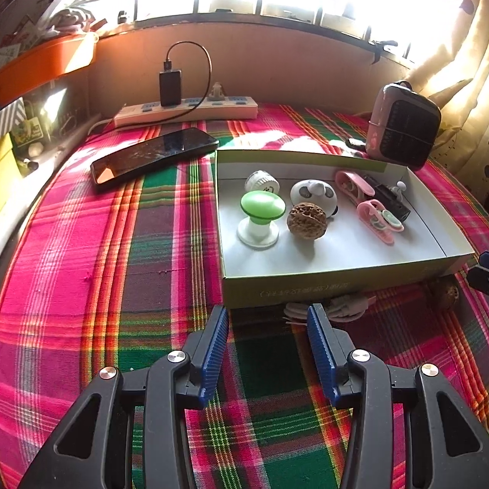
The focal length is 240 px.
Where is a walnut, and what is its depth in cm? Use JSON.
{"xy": [306, 222], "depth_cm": 17.7}
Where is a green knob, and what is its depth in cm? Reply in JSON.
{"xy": [263, 208], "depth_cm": 16.4}
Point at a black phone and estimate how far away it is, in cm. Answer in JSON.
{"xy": [154, 154], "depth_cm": 24.1}
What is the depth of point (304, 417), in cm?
11.0
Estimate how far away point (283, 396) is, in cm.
11.8
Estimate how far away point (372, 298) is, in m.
0.163
